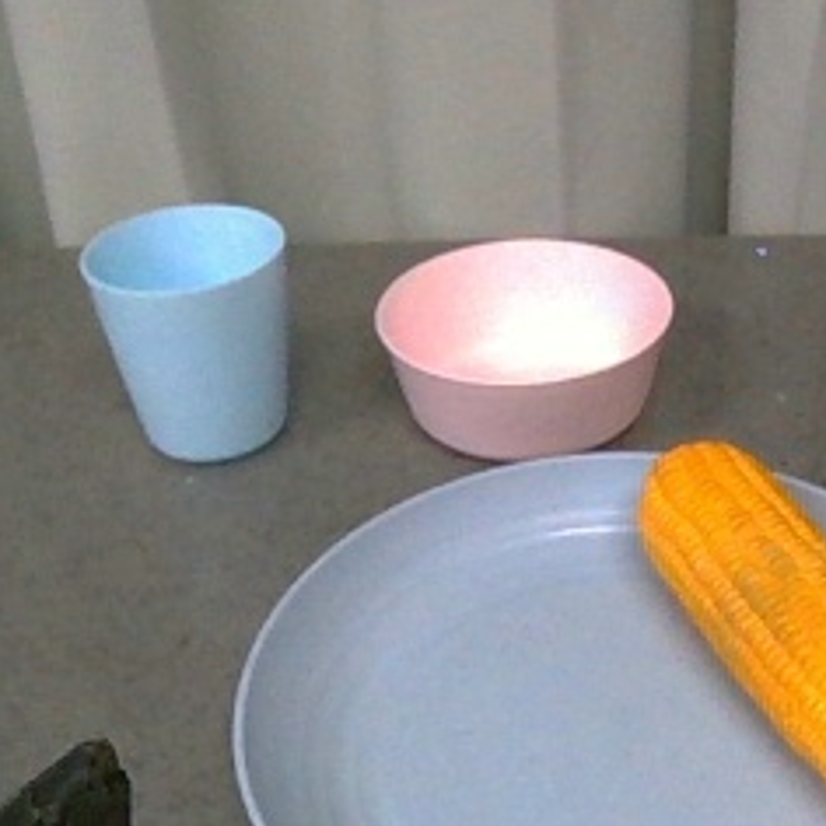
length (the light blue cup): 4 inches
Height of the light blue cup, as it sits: 3 inches
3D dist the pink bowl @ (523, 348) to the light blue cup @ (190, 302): 6 inches
